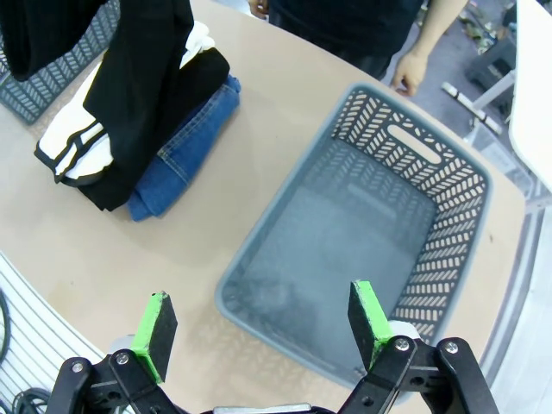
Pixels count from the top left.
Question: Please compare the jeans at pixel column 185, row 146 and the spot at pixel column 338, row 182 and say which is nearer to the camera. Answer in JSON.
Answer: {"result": "jeans at pixel column 185, row 146"}

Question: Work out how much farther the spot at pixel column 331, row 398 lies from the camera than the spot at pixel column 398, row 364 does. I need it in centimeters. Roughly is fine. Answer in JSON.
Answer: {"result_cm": 28}

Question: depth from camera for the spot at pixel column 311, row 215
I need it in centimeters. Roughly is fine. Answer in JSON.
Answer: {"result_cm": 42}

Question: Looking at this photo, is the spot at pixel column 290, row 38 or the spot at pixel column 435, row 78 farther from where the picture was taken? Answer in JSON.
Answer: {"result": "spot at pixel column 435, row 78"}

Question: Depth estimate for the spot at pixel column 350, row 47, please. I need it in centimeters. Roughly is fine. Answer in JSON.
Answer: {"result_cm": 61}

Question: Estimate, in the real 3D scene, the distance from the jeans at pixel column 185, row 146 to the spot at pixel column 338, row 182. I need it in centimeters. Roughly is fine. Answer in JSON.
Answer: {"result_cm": 21}

